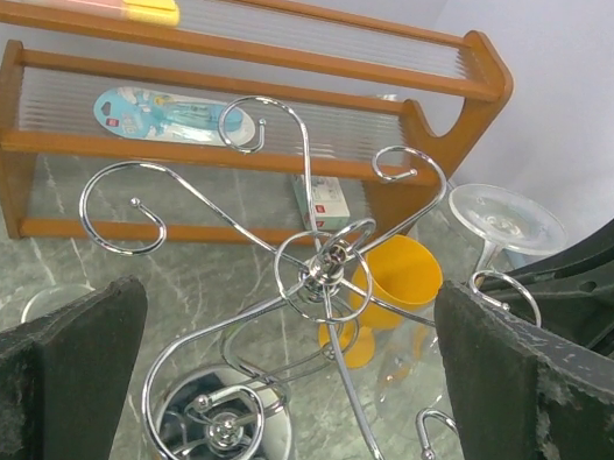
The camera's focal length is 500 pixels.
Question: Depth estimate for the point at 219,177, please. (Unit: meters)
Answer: From the viewpoint of this photo, the point at 219,177 is 0.721 m away.

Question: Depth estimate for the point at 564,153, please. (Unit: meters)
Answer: From the viewpoint of this photo, the point at 564,153 is 0.746 m away.

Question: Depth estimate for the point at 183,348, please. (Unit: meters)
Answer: From the viewpoint of this photo, the point at 183,348 is 0.556 m away.

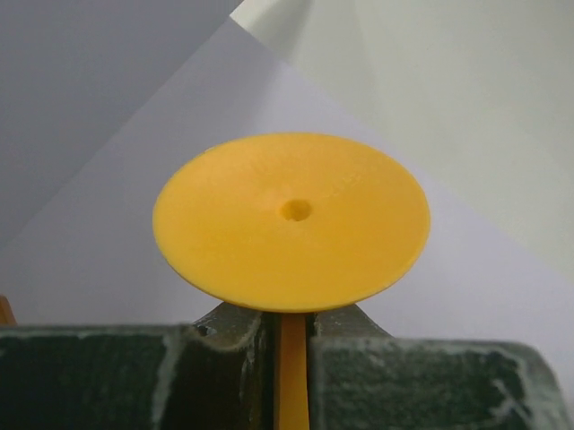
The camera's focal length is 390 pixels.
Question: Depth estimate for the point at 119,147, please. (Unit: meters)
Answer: From the viewpoint of this photo, the point at 119,147 is 0.804 m away.

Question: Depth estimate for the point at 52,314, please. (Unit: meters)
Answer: From the viewpoint of this photo, the point at 52,314 is 0.756 m away.

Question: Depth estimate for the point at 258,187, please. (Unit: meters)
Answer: From the viewpoint of this photo, the point at 258,187 is 0.113 m away.

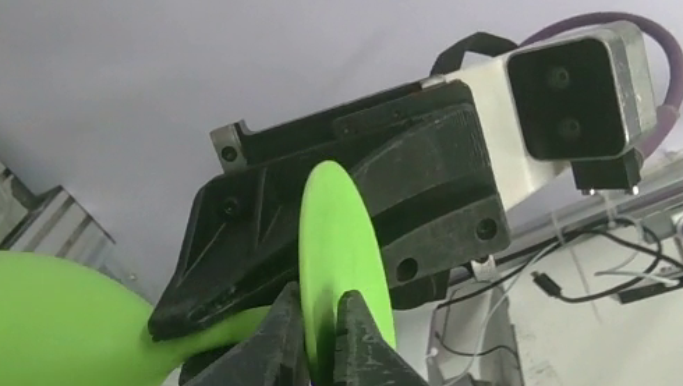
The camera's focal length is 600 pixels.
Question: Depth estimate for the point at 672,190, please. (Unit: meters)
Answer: From the viewpoint of this photo, the point at 672,190 is 0.620 m away.

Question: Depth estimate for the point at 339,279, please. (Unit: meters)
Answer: From the viewpoint of this photo, the point at 339,279 is 0.134 m away.

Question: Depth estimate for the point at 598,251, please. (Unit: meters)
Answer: From the viewpoint of this photo, the point at 598,251 is 0.632 m away.

